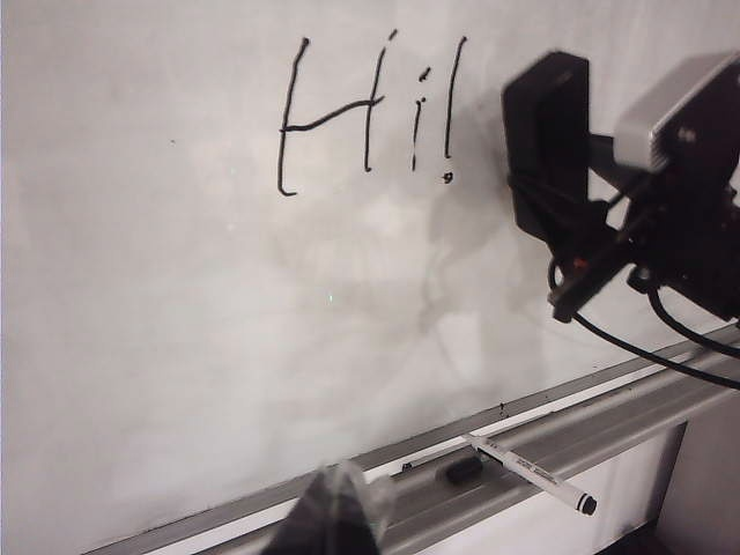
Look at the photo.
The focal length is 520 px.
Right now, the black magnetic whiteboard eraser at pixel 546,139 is 26 centimetres from the gripper tips.
